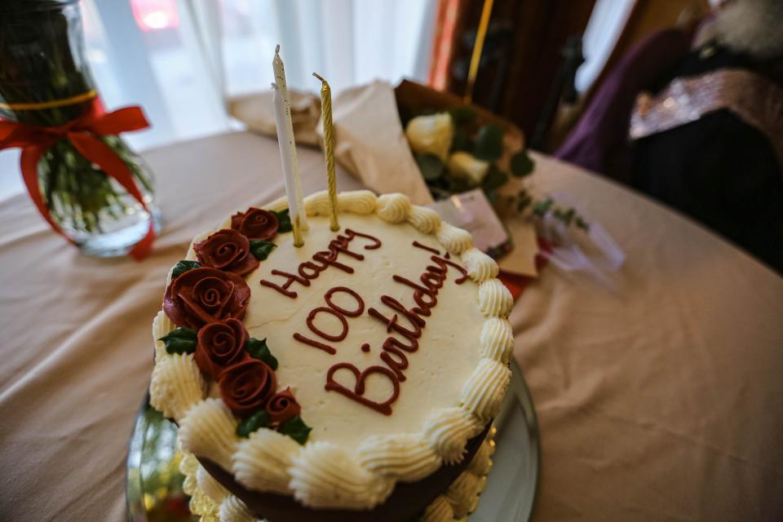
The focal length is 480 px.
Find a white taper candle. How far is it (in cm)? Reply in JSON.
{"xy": [288, 146], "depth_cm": 23.2}
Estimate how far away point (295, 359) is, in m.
0.227
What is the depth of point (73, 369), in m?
0.306
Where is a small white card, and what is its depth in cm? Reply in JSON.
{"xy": [475, 220], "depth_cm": 38.1}
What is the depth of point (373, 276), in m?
0.269
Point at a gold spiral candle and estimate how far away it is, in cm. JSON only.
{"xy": [329, 149], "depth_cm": 25.9}
